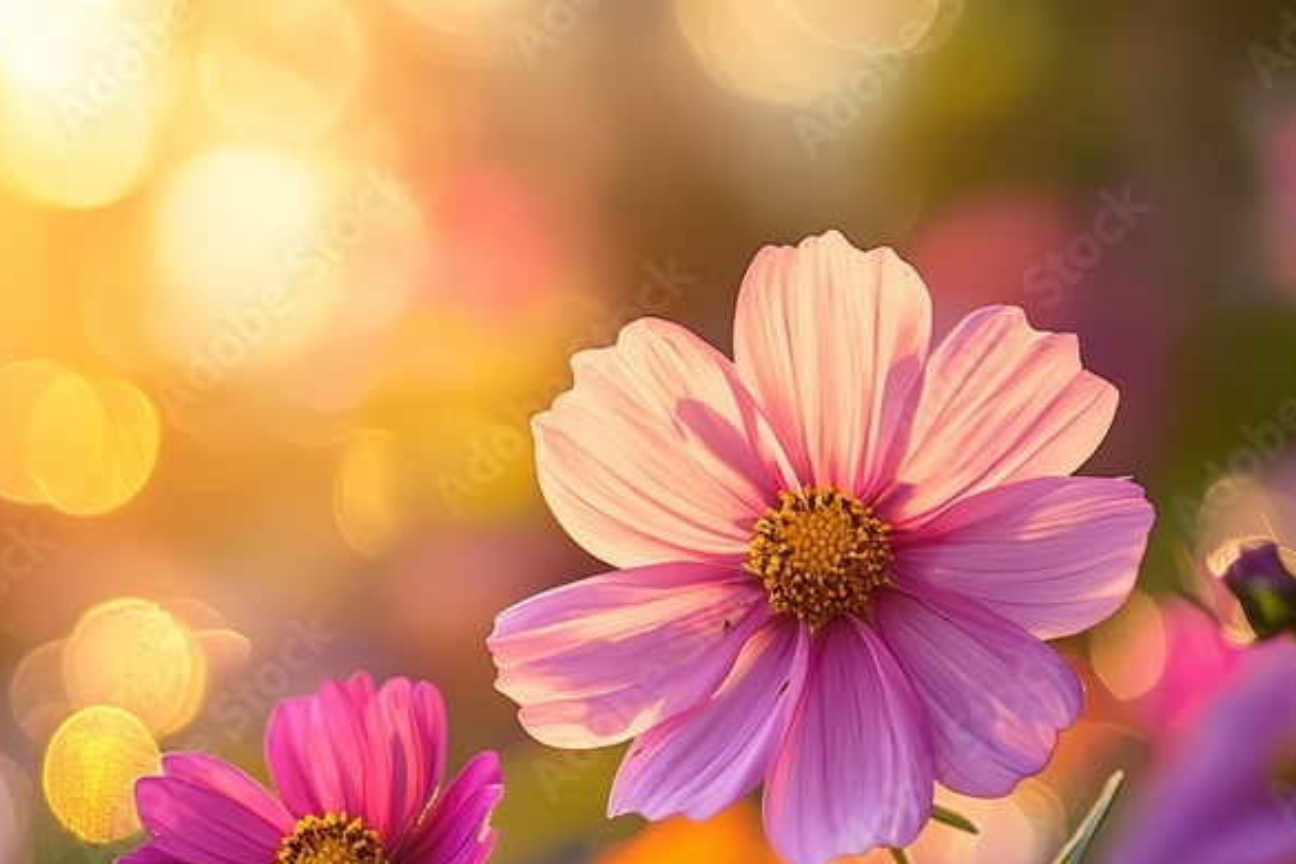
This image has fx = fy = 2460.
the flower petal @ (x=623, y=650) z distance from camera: 274 millimeters
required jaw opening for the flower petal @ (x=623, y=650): 18 millimeters
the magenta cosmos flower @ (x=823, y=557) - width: 74 millimeters
